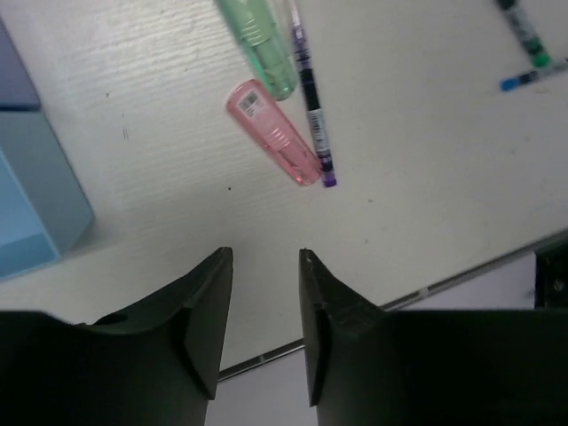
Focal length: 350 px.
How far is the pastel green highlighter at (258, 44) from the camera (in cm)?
22.4
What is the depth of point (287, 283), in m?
0.286
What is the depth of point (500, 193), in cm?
31.6
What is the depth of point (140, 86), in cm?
21.9
